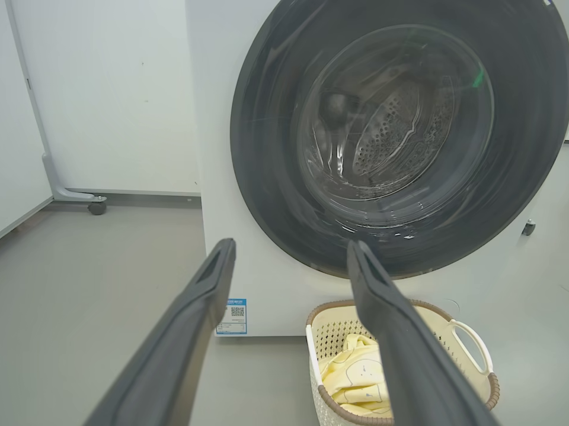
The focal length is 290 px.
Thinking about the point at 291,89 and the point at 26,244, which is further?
the point at 26,244

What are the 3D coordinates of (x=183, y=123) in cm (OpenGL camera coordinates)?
(-36.4, 32.1, -105.4)

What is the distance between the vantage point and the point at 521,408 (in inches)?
20.67

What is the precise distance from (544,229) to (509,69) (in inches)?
48.14

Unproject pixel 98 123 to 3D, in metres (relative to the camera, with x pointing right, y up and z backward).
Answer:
(-0.668, 0.321, -1.044)

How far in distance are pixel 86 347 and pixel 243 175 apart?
542mm

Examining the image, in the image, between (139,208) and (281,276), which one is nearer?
(281,276)

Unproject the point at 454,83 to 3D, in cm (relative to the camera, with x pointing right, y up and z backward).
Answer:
(26.2, 20.0, -43.9)

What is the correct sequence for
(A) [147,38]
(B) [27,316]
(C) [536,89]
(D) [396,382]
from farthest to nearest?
1. (A) [147,38]
2. (B) [27,316]
3. (C) [536,89]
4. (D) [396,382]

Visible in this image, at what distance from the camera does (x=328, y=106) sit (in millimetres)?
462

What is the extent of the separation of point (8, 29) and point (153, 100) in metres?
0.456

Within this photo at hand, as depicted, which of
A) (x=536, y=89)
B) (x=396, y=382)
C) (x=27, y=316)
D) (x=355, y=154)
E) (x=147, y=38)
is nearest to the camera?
(x=396, y=382)

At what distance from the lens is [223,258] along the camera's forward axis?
0.307 feet

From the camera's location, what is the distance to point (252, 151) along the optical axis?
1.347 ft

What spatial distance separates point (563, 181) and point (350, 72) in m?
2.239

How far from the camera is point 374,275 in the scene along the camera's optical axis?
0.080 m

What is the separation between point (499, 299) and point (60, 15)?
158.8 cm

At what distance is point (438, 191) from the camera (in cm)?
50.2

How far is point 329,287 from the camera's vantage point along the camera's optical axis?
56.3 cm

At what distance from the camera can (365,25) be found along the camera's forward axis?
363 mm

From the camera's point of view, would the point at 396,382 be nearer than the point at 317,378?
Yes

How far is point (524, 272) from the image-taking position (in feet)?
3.059

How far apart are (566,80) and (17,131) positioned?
1364 mm
